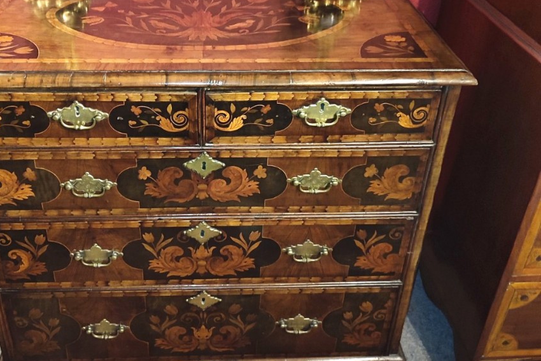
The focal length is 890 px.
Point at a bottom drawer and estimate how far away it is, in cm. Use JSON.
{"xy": [199, 325], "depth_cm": 194.5}
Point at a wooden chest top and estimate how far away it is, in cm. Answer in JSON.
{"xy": [197, 39], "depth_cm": 174.9}
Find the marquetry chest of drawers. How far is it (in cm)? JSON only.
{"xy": [195, 177], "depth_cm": 174.3}
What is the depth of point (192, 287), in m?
1.882
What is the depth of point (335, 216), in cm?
179.7
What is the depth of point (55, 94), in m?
1.636
